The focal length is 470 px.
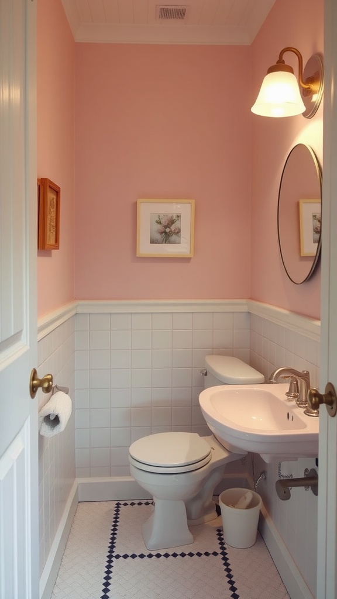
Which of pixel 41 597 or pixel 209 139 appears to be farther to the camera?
pixel 209 139

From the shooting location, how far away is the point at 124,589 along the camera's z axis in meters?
1.94

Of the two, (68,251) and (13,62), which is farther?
(68,251)

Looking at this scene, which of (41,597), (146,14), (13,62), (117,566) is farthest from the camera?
(146,14)

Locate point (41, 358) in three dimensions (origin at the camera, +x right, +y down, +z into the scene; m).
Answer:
(-0.49, 0.23, 1.81)

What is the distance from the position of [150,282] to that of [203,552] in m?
1.42

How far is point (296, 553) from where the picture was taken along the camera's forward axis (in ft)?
6.13

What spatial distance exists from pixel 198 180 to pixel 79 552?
2.04 metres

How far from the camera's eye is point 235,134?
8.88 ft

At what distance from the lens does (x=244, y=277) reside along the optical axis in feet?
9.07

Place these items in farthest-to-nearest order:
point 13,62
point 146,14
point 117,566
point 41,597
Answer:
point 146,14, point 117,566, point 41,597, point 13,62

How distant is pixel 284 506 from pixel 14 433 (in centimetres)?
146

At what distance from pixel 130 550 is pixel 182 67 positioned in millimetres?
2569

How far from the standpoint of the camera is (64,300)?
237 centimetres

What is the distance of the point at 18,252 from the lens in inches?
41.3

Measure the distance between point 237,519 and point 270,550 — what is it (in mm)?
206

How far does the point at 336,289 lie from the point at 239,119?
2.00m

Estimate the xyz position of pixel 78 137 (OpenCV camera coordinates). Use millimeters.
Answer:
(-512, -920, 2639)

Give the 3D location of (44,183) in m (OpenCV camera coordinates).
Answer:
(-0.48, -0.45, 1.80)

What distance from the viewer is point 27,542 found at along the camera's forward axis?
114cm

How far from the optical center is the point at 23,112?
108 cm

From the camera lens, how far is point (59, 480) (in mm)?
2170
